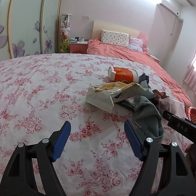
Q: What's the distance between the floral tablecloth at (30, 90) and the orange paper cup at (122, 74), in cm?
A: About 25.9 cm.
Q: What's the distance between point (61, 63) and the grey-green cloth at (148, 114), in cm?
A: About 33.9 cm.
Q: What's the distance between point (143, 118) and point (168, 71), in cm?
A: About 331.7 cm.
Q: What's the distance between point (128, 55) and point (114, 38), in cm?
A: About 66.9 cm.
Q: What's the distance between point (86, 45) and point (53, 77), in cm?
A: About 186.2 cm.
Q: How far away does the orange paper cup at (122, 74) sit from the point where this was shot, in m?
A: About 0.250 m.
